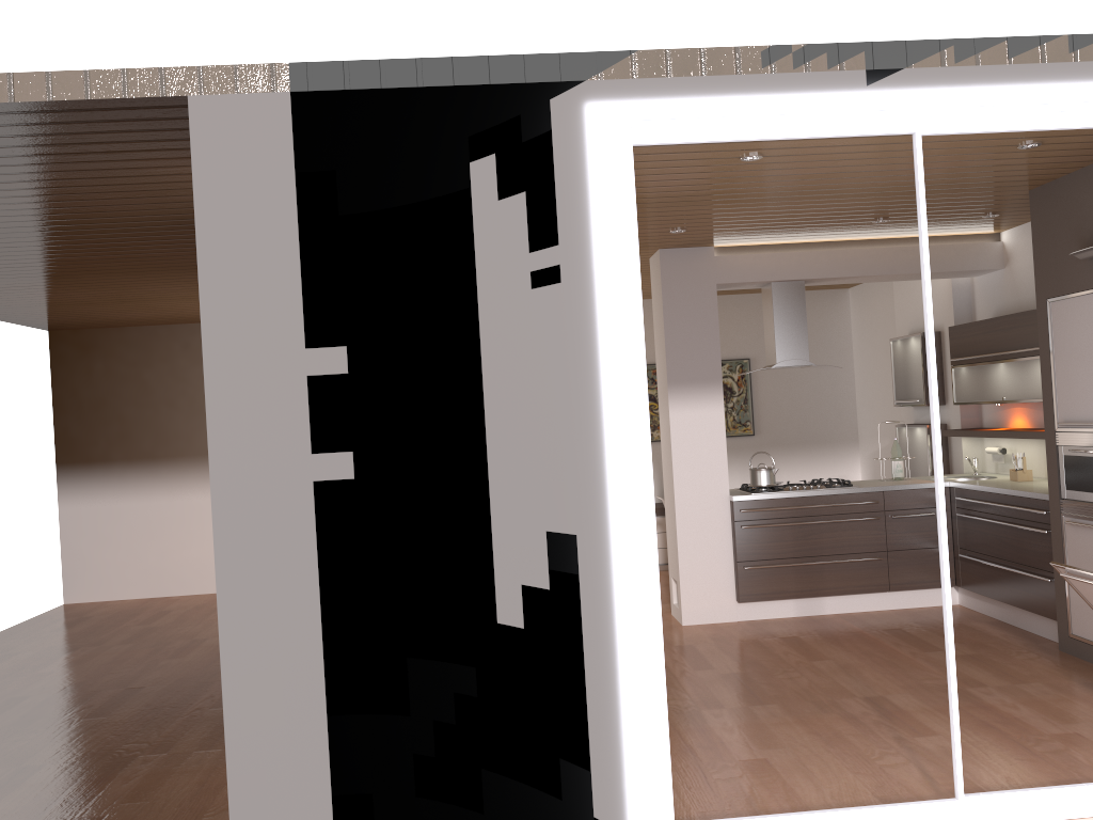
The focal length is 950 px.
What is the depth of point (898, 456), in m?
7.153
